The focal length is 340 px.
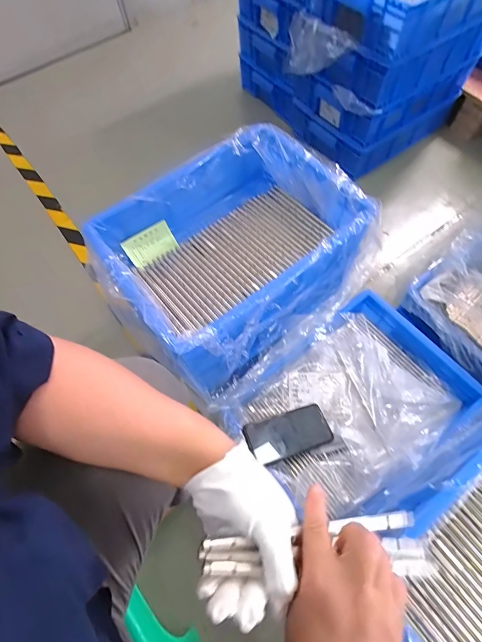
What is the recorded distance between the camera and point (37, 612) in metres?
0.183

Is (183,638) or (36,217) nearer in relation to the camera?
(183,638)

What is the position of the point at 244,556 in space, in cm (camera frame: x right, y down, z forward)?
(0.3, 17.8, 25.7)

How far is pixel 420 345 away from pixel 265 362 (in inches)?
13.98

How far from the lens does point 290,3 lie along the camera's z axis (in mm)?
899

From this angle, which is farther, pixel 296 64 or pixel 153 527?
pixel 296 64

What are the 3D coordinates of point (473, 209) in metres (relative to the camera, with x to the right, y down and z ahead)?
(0.677, -0.324, 0.995)

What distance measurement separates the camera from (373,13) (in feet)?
2.332

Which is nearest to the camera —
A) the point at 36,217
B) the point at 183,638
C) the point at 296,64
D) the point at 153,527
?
the point at 153,527

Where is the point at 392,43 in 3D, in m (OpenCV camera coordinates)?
(0.316, -0.578, 0.712)

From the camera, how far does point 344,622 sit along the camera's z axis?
0.734 feet

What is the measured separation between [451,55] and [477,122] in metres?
0.308

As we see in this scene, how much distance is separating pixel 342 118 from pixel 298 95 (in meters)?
0.186

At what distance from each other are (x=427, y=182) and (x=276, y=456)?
36.84 inches

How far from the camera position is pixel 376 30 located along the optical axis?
729 mm

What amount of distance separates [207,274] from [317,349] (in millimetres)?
282

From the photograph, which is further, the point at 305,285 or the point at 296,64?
the point at 296,64

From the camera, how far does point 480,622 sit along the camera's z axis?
0.431 meters

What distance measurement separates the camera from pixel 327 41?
0.812 meters

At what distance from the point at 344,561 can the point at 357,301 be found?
1.809 feet

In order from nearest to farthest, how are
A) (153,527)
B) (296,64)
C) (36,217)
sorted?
1. (153,527)
2. (296,64)
3. (36,217)

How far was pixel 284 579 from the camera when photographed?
0.243m

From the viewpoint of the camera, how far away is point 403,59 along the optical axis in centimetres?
74.7
